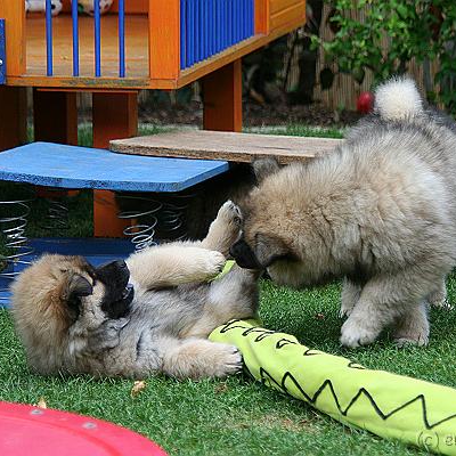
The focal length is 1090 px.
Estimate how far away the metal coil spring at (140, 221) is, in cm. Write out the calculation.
Edge pixels: (138, 194), (138, 250)
Actual size ≈ 31.7 cm
Apparent size = 250 − 194 = 56 px
Distance = focal length × actual size ÷ apparent size = 1090 × 31.7 ÷ 56 = 617.0 cm
